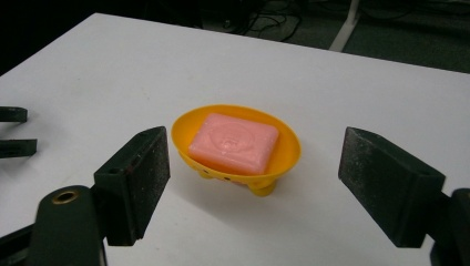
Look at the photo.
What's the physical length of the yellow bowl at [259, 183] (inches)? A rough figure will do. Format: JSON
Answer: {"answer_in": 5}
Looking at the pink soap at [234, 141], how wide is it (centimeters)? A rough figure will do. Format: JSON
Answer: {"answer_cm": 7}
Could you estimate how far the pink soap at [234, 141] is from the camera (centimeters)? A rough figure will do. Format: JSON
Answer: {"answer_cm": 22}
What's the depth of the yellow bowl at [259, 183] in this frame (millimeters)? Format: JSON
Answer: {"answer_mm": 207}
